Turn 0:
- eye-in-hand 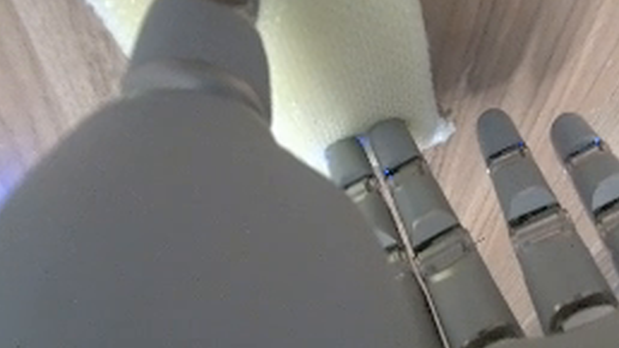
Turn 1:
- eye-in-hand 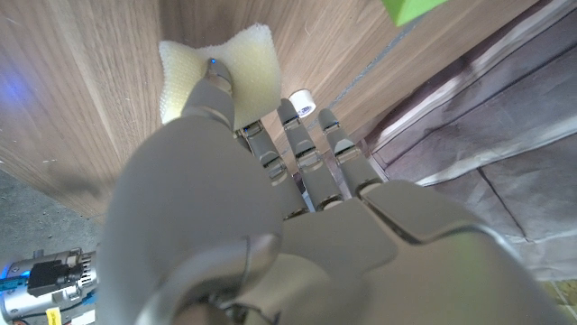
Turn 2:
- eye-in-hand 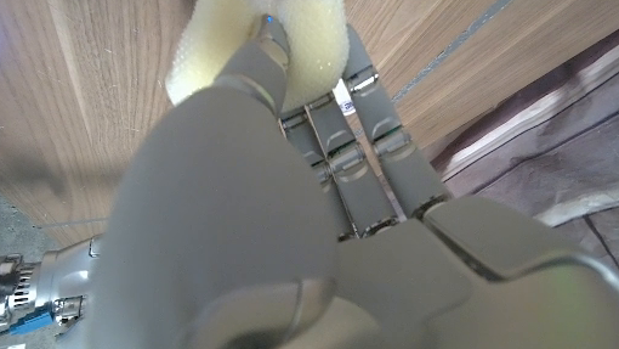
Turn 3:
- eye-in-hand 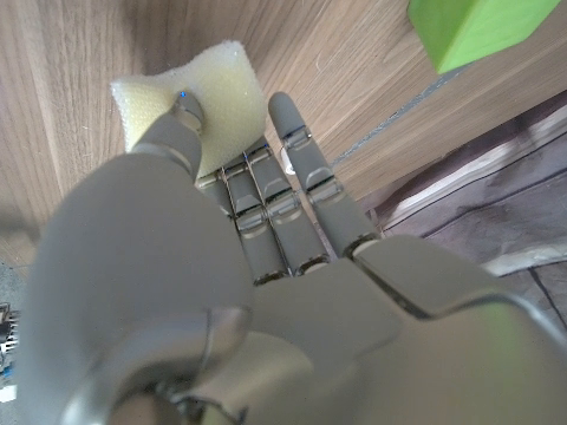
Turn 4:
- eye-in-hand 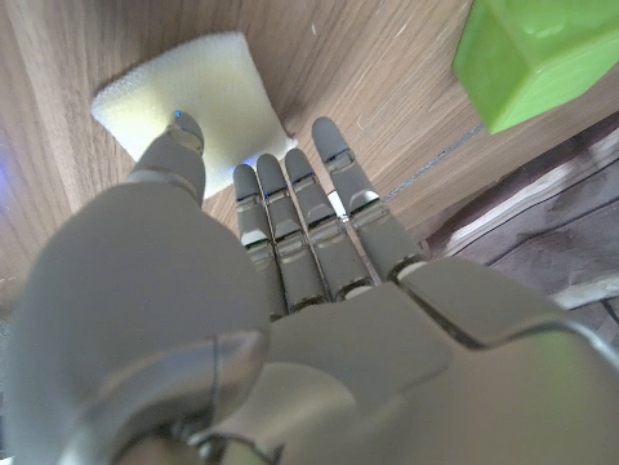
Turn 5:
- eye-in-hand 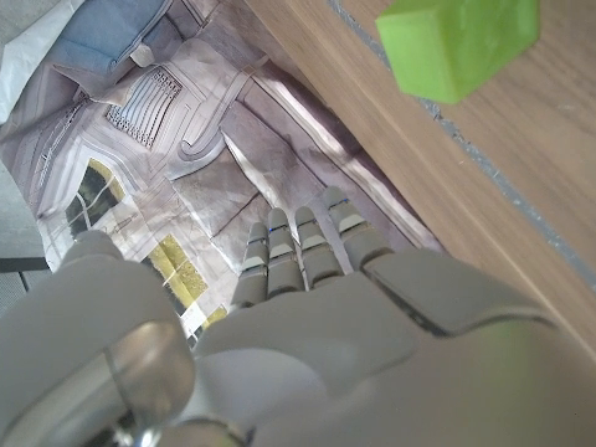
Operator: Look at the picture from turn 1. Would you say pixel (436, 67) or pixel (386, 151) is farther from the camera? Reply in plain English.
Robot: Depth comparison of pixel (436, 67) and pixel (386, 151): the farther is pixel (386, 151).
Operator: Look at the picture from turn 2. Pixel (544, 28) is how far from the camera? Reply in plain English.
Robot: Looking through the camera, pixel (544, 28) is about 13.0 inches away.
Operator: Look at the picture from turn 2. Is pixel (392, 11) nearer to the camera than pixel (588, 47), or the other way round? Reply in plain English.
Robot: From the camera's viewpoint, the closer of pixel (588, 47) and pixel (392, 11) is pixel (392, 11).
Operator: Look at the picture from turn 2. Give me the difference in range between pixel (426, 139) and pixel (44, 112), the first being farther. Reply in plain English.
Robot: The depth gap between pixel (44, 112) and the farther pixel (426, 139) is 12.9 inches.
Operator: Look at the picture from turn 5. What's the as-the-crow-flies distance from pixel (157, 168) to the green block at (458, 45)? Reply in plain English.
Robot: The segment joining pixel (157, 168) and the green block at (458, 45) has a length of 26.8 inches.
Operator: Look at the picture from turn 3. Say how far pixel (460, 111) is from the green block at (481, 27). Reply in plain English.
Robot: Taking depth into account, pixel (460, 111) and the green block at (481, 27) are 10.5 inches apart.
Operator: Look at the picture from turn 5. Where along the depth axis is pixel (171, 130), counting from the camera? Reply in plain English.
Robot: Pixel (171, 130) appears at a camera distance of 25.7 inches.
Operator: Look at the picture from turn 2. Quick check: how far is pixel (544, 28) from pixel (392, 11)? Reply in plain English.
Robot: distance from pixel (544, 28) to pixel (392, 11) is roughly 9.3 inches
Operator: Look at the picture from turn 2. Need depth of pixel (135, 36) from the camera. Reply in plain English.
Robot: The distance from the camera to pixel (135, 36) is 8.3 inches.
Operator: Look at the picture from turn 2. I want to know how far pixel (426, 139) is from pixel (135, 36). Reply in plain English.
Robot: The segment joining pixel (426, 139) and pixel (135, 36) has a length of 21.2 inches.
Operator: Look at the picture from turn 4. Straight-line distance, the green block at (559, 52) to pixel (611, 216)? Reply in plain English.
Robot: The distance of the green block at (559, 52) from pixel (611, 216) is about 18.5 inches.
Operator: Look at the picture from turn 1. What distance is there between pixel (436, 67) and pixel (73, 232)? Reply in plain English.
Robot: A straight line from pixel (436, 67) to pixel (73, 232) would be 43.5 inches long.
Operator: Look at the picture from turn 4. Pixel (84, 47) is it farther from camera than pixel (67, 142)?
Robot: Nope.
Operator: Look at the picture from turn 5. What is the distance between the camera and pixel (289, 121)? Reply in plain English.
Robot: From where the picture was taken, pixel (289, 121) is about 24.9 inches away.
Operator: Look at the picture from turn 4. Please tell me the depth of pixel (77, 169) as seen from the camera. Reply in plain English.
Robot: The camera depth at pixel (77, 169) is 6.4 inches.
